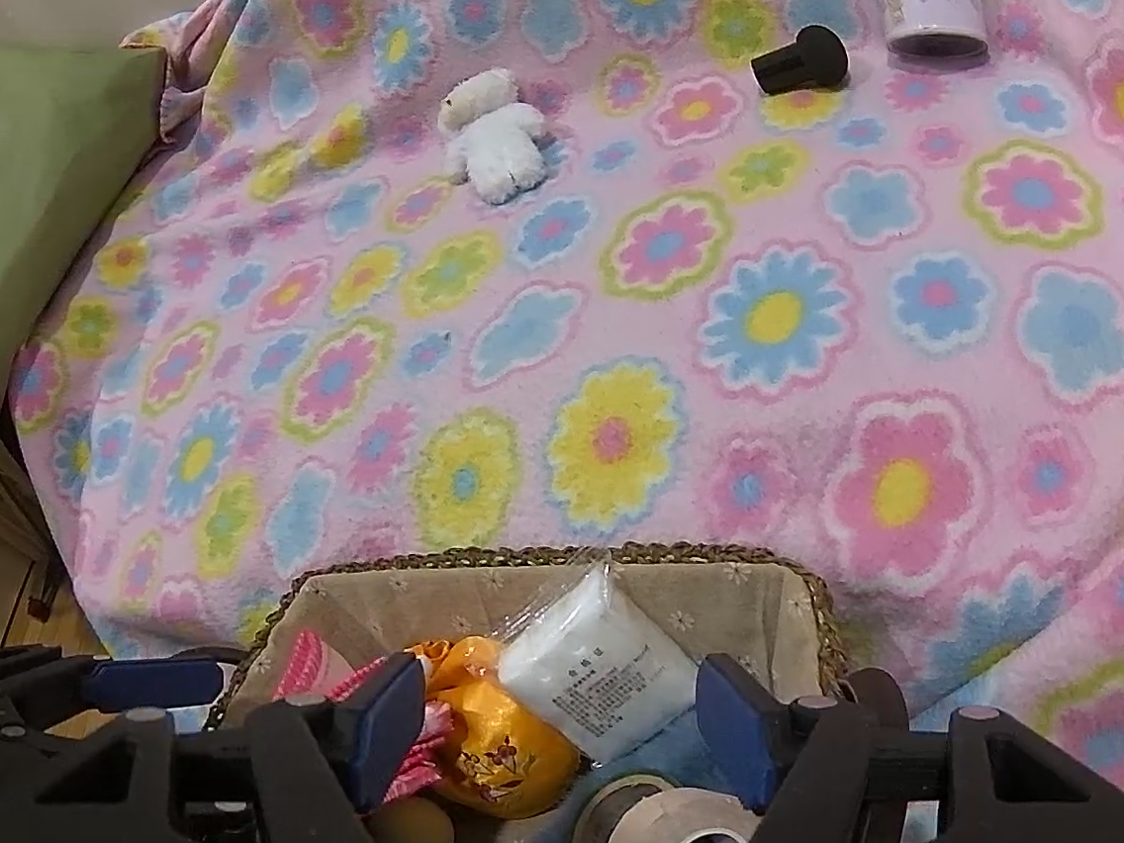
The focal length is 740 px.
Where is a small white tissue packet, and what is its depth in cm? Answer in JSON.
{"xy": [592, 664], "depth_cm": 24.6}
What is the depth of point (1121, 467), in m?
0.194
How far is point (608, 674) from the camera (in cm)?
24.8
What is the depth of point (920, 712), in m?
0.223
